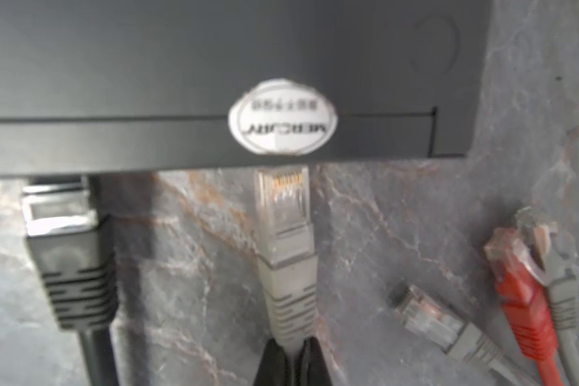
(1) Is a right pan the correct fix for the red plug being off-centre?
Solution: yes
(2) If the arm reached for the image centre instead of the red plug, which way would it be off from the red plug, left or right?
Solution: left
